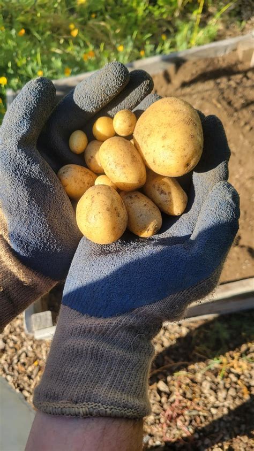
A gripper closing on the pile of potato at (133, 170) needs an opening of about 0.107 m.
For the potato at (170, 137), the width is 0.053 m.
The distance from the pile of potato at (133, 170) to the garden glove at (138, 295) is 0.102 m.
